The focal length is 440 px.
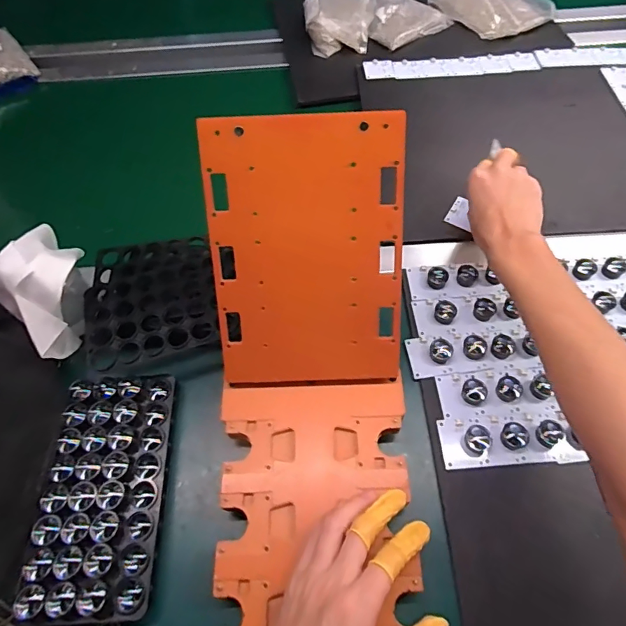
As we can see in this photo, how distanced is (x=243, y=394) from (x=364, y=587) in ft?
0.61

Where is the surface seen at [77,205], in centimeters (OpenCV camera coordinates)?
(-51.7, -23.8, 96.1)

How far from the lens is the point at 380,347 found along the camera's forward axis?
40.5 centimetres

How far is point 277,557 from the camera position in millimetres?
369

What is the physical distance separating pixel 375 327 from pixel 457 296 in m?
0.15

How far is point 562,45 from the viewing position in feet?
2.38

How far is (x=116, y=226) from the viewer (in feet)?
3.38

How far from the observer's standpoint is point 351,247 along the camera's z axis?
373 mm

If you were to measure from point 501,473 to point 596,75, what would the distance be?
2.108ft

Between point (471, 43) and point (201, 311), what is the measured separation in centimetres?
64.6

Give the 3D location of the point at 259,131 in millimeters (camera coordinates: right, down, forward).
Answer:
(-42, -140, 333)

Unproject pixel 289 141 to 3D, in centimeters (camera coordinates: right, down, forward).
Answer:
(-1.9, -13.4, 33.6)

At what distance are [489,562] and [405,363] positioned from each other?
7.31 inches

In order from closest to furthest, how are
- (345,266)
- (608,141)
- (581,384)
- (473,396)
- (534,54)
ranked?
(581,384) < (345,266) < (473,396) < (608,141) < (534,54)

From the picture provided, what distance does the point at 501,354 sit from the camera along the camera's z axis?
465mm

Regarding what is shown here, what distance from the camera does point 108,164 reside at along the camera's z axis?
3.080 ft

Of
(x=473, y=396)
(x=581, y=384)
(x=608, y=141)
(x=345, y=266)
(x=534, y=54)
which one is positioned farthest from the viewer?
(x=534, y=54)

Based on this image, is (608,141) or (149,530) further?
(608,141)

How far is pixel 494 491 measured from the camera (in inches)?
16.91

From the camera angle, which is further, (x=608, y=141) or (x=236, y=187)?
(x=608, y=141)

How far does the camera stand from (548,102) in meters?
0.66

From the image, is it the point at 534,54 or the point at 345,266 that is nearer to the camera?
the point at 345,266

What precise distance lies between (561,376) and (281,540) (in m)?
0.25
